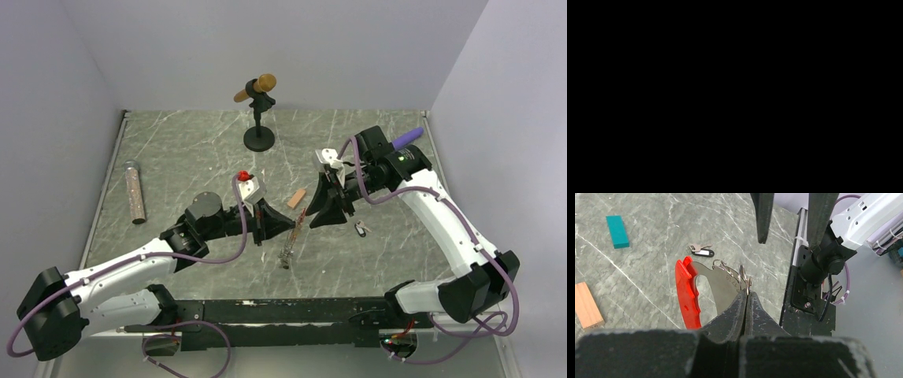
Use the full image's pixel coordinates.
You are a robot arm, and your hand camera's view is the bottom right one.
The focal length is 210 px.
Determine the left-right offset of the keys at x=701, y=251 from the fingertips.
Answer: Close to 11.8 cm to the left.
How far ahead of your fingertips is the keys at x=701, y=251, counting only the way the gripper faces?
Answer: About 23.4 cm, forward only.
